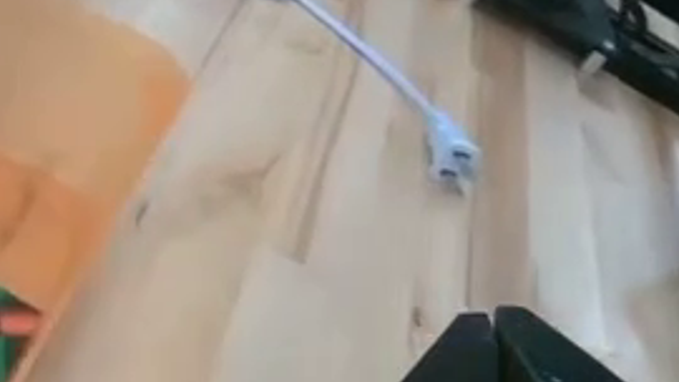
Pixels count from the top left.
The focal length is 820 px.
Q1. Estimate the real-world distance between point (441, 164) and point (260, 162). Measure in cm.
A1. I'd say 9.8 centimeters.

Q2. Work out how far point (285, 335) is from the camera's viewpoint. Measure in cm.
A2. It's about 30.6 centimeters away.

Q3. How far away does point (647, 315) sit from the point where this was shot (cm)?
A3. It's about 41.6 centimeters away.

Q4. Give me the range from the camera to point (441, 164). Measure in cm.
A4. Maybe 41.3 centimeters.

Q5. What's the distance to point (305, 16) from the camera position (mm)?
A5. Maybe 467 millimeters.

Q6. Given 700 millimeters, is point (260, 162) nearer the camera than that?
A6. yes

